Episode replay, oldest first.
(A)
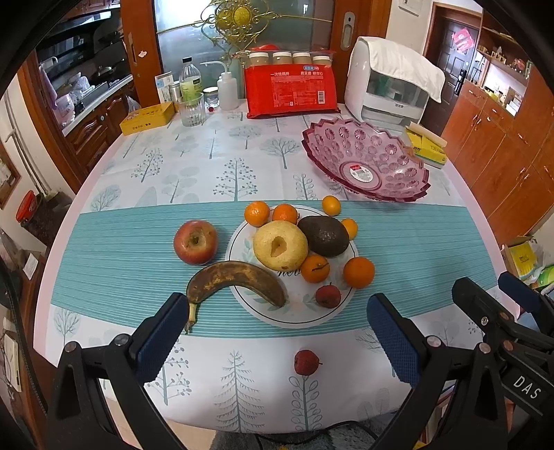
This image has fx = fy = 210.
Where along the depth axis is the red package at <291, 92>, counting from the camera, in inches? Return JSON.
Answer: {"estimate_in": 19.8}
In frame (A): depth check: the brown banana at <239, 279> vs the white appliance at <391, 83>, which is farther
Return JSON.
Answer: {"estimate": "white appliance"}
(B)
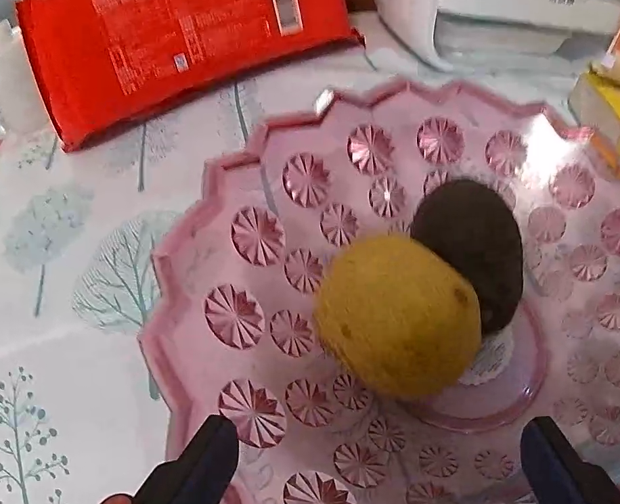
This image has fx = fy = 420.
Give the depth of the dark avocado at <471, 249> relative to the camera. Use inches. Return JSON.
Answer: {"estimate_in": 7.2}
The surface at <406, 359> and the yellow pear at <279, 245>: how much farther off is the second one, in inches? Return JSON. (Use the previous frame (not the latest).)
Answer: {"estimate_in": 8.3}
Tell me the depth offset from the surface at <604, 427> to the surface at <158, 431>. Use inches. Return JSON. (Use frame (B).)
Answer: {"estimate_in": 1.6}
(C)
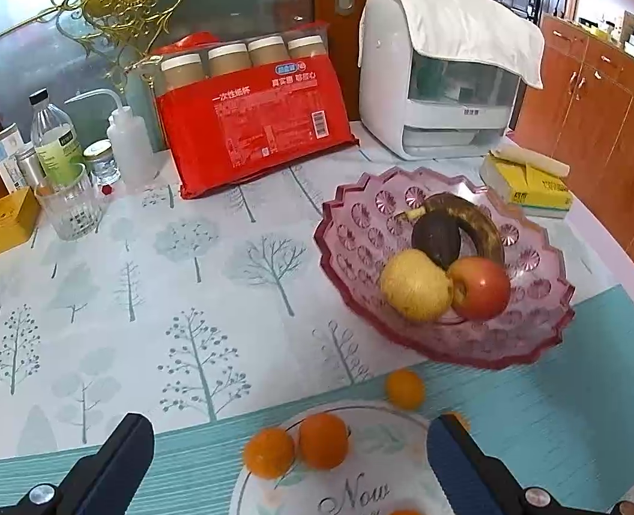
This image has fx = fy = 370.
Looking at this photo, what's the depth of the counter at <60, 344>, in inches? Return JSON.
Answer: {"estimate_in": 12.8}
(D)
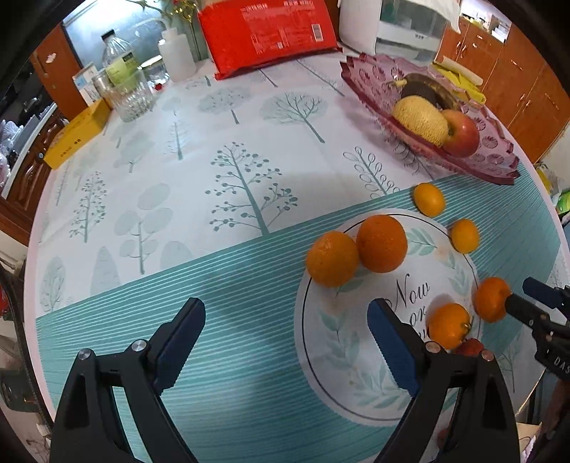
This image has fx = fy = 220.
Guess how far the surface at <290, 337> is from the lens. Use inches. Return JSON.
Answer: {"estimate_in": 6.2}
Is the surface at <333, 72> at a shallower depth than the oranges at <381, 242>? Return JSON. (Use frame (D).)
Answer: {"estimate": false}
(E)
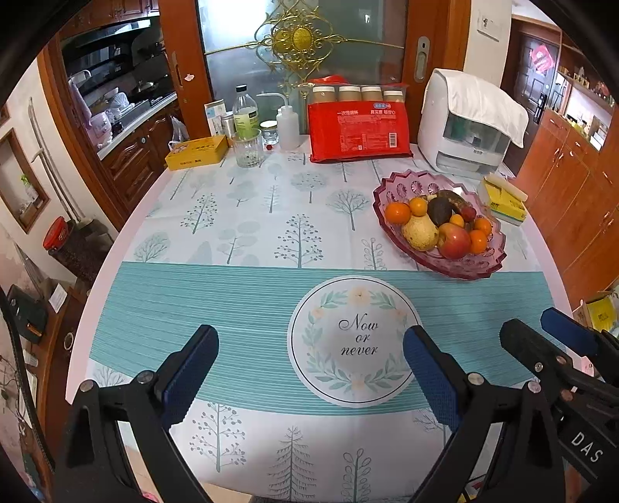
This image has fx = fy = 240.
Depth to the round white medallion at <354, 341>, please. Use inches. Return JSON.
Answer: {"estimate_in": 12.8}
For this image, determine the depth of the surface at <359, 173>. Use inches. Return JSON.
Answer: {"estimate_in": 21.8}
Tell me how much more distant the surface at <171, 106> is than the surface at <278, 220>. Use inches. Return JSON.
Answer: {"estimate_in": 36.4}
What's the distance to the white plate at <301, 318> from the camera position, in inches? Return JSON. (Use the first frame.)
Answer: {"estimate_in": 10.5}
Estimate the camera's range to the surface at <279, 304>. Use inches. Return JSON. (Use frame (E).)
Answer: {"estimate_in": 14.2}
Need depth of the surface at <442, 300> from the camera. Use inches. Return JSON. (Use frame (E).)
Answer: {"estimate_in": 13.9}
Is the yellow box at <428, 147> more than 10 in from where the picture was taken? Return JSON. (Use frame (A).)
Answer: {"estimate": true}
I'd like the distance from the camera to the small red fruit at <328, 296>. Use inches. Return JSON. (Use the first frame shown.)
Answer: {"estimate_in": 10.2}
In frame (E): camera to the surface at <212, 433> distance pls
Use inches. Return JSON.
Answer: {"estimate_in": 9.6}
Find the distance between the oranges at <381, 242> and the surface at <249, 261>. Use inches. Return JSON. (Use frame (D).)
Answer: {"estimate_in": 4.2}
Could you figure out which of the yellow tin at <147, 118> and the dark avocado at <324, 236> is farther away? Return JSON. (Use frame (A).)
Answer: {"estimate": "yellow tin"}
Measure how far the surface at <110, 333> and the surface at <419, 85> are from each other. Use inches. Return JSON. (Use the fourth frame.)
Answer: {"estimate_in": 19.7}
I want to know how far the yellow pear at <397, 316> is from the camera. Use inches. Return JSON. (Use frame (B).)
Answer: {"estimate_in": 5.6}
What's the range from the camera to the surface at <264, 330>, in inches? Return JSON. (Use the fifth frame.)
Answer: {"estimate_in": 13.2}
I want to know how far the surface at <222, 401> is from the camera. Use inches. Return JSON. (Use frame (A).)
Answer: {"estimate_in": 7.9}
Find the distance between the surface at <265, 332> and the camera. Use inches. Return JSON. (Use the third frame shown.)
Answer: {"estimate_in": 13.8}
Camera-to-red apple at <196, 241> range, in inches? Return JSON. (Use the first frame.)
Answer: {"estimate_in": 10.8}
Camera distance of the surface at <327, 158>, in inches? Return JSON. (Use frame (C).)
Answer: {"estimate_in": 23.2}
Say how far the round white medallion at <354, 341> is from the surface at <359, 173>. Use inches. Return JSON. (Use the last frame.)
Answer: {"estimate_in": 16.1}
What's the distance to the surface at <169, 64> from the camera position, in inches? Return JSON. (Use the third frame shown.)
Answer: {"estimate_in": 16.2}
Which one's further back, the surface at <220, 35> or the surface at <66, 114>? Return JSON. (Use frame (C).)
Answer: {"estimate": "surface at <220, 35>"}
